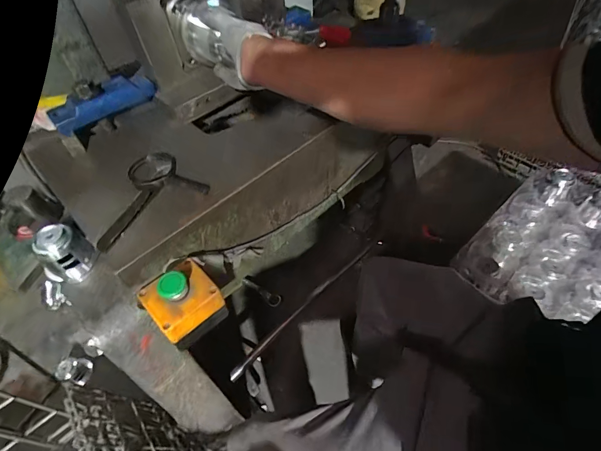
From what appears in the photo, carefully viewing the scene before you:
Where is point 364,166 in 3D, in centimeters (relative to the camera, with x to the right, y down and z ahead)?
(12.5, -11.6, 66.8)

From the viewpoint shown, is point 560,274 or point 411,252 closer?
point 560,274

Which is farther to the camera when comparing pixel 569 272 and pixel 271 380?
pixel 271 380

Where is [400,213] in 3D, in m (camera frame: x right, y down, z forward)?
(0.319, -0.037, 1.083)

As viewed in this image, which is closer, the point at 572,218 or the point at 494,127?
the point at 494,127

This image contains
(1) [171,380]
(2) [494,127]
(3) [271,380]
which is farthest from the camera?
(3) [271,380]

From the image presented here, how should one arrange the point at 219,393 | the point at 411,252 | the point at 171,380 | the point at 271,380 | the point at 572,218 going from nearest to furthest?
the point at 171,380 < the point at 219,393 < the point at 572,218 < the point at 271,380 < the point at 411,252

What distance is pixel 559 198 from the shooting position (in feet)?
2.836

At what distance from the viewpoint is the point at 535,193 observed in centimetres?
88.6

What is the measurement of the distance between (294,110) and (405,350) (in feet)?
1.366

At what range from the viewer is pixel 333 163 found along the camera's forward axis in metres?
0.598

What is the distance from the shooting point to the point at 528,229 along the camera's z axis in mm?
849

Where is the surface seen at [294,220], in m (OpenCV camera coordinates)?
(-0.011, -0.008, 0.608)

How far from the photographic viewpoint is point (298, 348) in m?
1.088

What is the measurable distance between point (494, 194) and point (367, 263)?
2.157 ft

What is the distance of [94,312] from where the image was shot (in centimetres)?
55.4

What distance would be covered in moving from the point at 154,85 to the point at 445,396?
62.1cm

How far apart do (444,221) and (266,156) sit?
0.830 meters

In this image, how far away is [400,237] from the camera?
1.159 metres

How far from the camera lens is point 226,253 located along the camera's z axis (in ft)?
1.676

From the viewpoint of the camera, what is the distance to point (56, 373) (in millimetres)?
1007

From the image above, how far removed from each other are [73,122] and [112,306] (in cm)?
29.3
